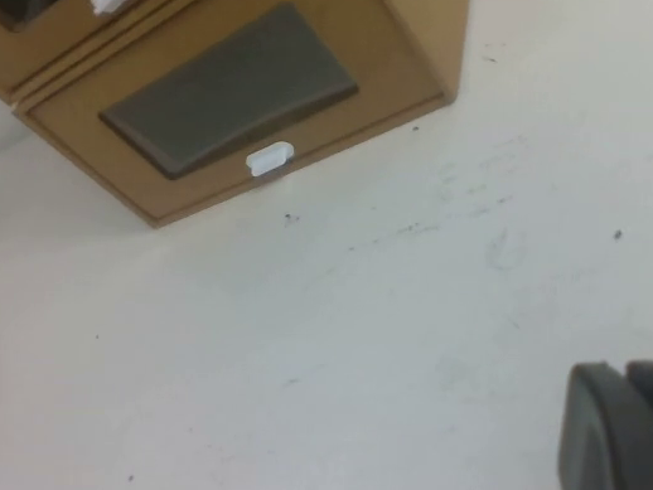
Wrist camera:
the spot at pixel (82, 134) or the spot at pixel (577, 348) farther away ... the spot at pixel (82, 134)
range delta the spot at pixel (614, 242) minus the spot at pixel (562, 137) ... -63 millimeters
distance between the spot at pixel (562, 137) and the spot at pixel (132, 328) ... 339 millimeters
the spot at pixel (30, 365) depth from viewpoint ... 641 millimeters
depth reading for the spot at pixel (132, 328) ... 571 millimeters
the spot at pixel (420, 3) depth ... 463 millimeters
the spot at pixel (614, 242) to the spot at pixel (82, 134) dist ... 397 millimeters
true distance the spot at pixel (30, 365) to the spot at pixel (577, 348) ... 483 millimeters
